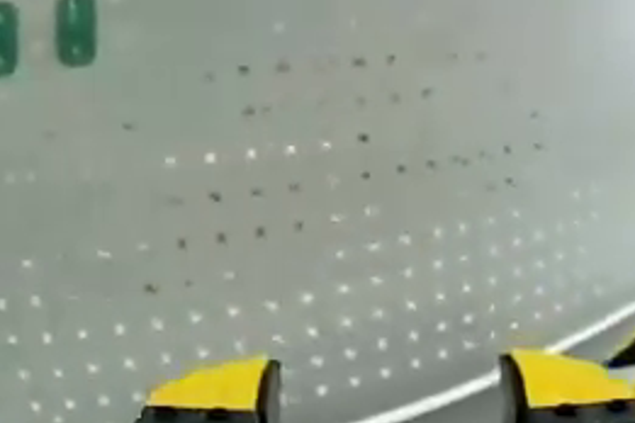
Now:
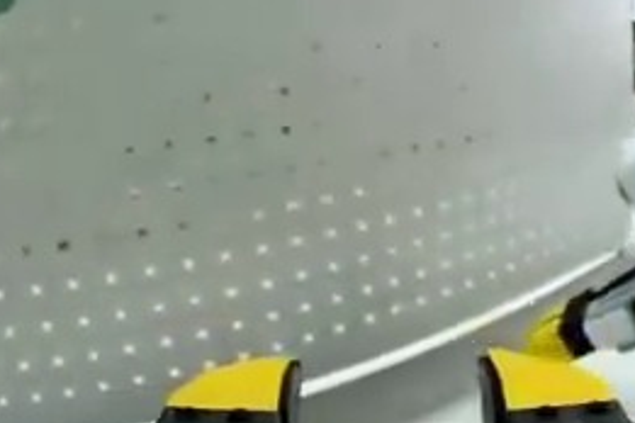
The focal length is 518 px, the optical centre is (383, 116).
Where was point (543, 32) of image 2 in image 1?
[602, 63]
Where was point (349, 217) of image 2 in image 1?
[418, 254]
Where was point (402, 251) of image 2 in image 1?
[474, 286]
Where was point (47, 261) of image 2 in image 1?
[124, 299]
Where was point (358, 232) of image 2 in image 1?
[430, 268]
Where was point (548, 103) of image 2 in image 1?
[609, 133]
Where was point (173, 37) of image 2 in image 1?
[245, 83]
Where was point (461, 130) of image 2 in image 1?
[525, 163]
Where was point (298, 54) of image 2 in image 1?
[366, 96]
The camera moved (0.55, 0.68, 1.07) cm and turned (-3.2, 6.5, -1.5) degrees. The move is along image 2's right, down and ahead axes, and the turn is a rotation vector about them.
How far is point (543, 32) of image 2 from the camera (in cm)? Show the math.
Match in image 1: (602, 63)
Lens distortion: too large to triangulate
Estimated depth: about 46.5 cm
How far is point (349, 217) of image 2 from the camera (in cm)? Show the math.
Match in image 1: (418, 254)
Lens distortion: small
Without the rotation = (418, 254) rotated by (3.2, -6.5, 1.5) degrees = (356, 223)
Disparity in x = 356 - 349 = 7 px, too small to triangulate
Estimated depth: about 36.5 cm
